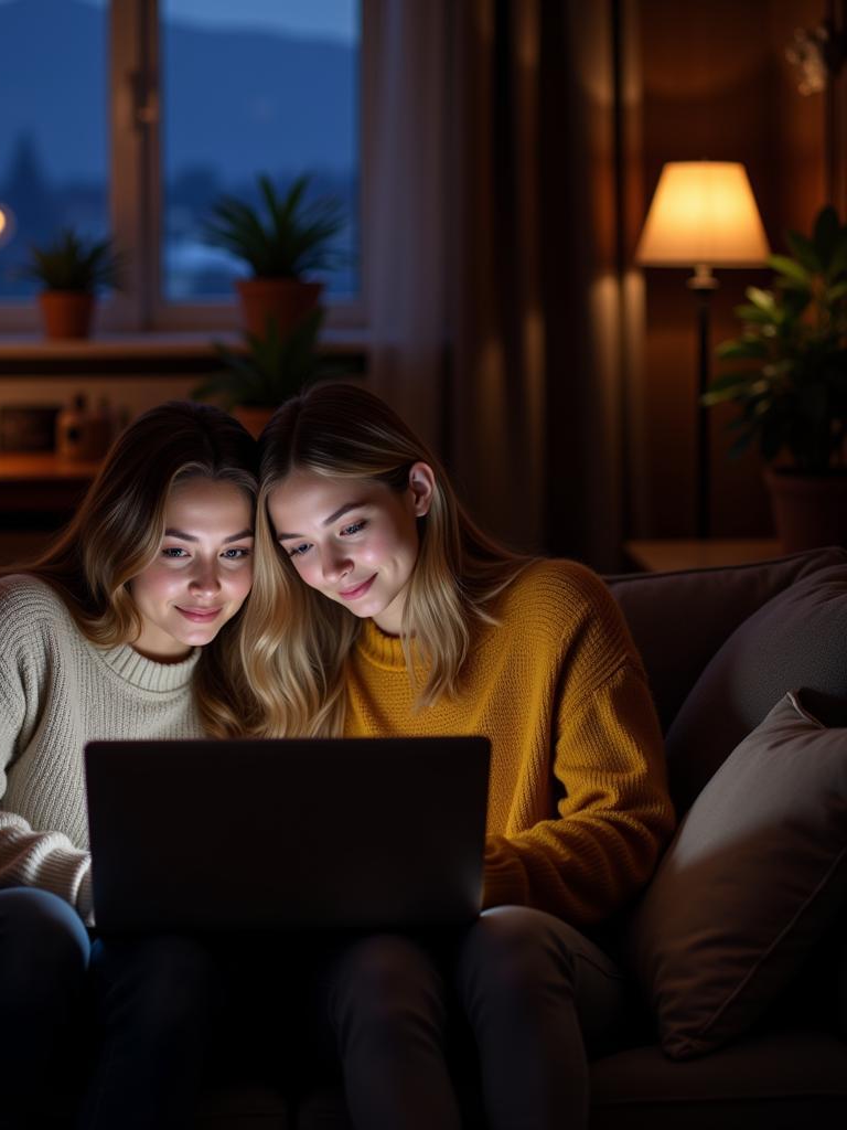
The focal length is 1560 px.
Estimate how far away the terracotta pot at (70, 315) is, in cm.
428.1
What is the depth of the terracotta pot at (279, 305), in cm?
421.1
